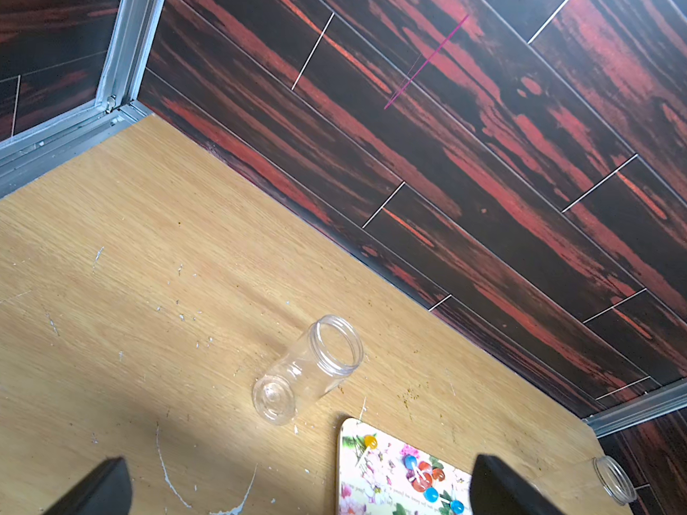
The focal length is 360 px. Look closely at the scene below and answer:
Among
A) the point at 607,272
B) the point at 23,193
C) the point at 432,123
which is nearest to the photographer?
the point at 23,193

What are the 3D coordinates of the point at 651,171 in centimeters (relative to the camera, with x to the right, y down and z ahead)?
(43.6, -11.4, 58.9)

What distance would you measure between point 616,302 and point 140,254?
31.21 inches

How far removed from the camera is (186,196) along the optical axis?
0.478m

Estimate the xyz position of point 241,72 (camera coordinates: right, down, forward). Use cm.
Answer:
(-15.2, -25.4, 51.7)

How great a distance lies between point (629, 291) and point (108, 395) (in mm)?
815

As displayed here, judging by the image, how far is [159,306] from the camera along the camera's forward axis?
34.5 centimetres

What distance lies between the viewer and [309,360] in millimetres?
300

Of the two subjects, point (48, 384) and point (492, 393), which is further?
point (492, 393)

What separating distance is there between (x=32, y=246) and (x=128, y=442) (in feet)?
0.644

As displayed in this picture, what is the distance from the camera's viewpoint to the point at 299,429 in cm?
36.7

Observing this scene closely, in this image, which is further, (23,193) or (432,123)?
(432,123)

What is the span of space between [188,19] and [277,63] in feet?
0.448

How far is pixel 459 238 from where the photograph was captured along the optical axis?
2.124ft

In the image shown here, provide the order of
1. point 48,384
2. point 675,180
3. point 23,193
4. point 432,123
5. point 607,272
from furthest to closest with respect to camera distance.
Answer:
point 607,272 → point 675,180 → point 432,123 → point 23,193 → point 48,384

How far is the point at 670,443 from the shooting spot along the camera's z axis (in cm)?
80.3

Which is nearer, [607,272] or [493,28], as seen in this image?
[493,28]

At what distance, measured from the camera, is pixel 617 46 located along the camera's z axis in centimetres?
50.1

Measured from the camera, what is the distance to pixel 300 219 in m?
0.641

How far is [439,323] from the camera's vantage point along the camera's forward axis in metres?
0.723

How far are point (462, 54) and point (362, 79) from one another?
0.419 ft

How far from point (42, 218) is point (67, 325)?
12.0 centimetres

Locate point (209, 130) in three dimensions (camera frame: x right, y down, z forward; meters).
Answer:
(-0.222, -0.195, 0.566)
